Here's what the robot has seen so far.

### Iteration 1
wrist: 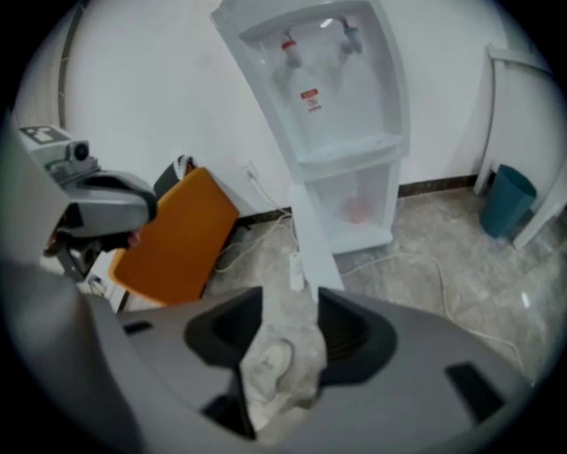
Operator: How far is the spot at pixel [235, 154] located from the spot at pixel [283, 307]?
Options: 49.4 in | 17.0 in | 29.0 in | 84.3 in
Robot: 29.0 in
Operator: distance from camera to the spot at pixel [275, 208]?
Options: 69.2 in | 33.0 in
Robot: 33.0 in
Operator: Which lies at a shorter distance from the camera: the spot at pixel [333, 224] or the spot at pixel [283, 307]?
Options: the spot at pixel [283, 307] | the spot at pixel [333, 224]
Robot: the spot at pixel [283, 307]

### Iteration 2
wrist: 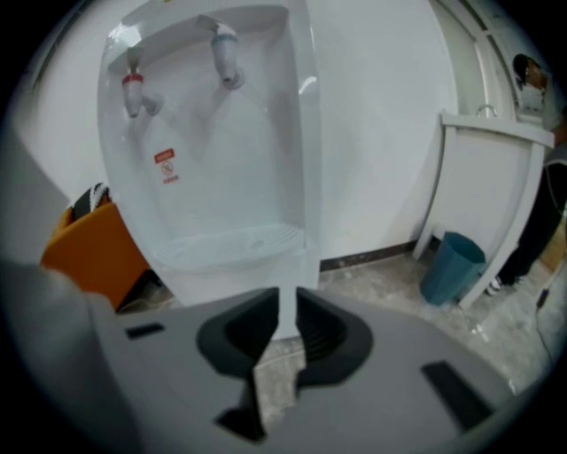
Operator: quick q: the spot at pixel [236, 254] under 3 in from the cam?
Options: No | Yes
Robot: No
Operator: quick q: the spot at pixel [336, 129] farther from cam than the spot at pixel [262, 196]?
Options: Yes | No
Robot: Yes
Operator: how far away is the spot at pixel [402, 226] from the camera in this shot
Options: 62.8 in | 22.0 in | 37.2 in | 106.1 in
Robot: 22.0 in
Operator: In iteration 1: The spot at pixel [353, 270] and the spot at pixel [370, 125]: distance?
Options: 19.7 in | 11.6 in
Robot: 19.7 in
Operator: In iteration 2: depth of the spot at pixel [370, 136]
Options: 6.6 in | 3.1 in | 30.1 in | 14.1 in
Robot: 14.1 in
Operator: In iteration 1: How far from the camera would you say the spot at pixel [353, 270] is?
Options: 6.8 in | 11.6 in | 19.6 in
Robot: 19.6 in
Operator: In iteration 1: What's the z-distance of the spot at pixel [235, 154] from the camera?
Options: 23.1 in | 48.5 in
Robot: 23.1 in
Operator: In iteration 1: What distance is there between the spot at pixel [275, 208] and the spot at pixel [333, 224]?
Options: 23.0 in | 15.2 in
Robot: 15.2 in
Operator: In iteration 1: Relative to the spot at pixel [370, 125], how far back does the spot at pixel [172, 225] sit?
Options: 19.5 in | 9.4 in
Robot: 9.4 in
